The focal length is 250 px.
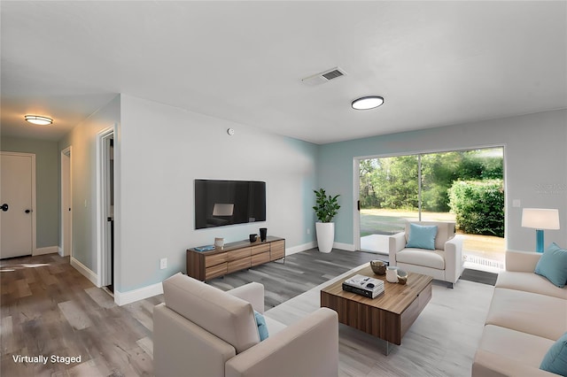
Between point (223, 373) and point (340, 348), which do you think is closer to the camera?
point (223, 373)

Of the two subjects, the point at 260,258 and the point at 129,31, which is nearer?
the point at 129,31

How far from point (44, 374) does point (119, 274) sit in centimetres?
121

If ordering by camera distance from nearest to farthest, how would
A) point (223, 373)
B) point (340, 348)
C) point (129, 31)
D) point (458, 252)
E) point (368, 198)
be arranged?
point (223, 373) < point (129, 31) < point (340, 348) < point (458, 252) < point (368, 198)

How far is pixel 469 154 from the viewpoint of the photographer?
176 inches

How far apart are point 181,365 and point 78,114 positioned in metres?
4.02

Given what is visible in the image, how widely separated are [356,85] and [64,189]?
606 cm

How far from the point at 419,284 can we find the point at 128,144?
3613mm

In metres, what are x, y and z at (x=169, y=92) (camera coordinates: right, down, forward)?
(-1.35, -1.14, 3.00)

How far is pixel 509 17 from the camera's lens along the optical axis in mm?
1720

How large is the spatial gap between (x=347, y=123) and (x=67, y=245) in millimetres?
6077

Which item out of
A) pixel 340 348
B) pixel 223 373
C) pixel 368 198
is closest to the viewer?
pixel 223 373

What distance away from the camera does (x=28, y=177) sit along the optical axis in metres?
5.32

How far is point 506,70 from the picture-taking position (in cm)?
247

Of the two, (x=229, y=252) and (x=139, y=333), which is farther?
(x=229, y=252)

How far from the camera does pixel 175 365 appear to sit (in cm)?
150

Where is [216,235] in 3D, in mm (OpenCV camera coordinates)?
(-1070, 758, 4062)

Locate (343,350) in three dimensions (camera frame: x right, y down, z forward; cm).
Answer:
(51, 137, 216)

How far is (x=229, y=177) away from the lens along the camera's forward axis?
4.27m

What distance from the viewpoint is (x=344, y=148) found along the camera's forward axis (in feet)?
19.3

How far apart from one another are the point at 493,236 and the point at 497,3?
3988 mm

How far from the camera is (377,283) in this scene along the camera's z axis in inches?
94.3

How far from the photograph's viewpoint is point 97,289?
344 centimetres
